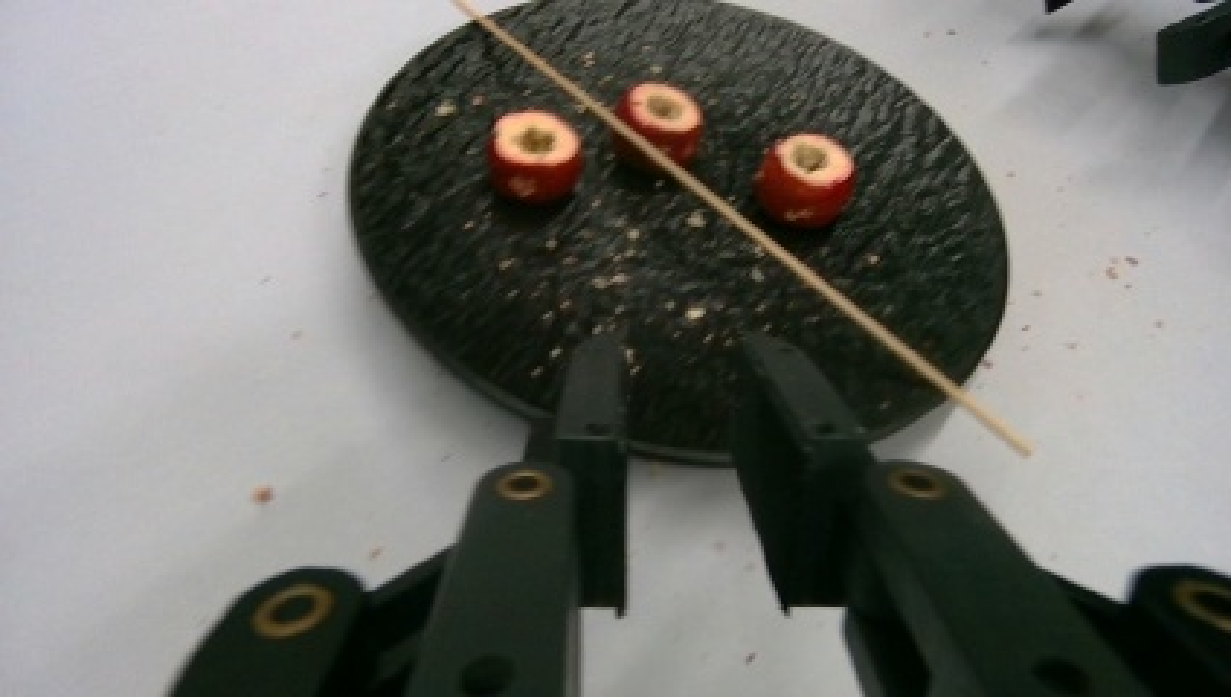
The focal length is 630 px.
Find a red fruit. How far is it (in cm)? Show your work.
Position in the image: (535, 143)
Edges: (489, 156), (582, 156)
Size in the image = 582 - 489 = 93 px
Real size ≈ 2.8 cm
Depth = focal length * real size / size in the image = 630 * 2.8 / 93 = 19.0 cm
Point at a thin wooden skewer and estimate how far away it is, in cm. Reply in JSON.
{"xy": [744, 225], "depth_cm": 20.8}
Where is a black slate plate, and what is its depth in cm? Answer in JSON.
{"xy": [509, 280], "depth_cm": 18.1}
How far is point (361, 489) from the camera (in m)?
0.157
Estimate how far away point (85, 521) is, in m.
0.146
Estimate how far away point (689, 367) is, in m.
0.172
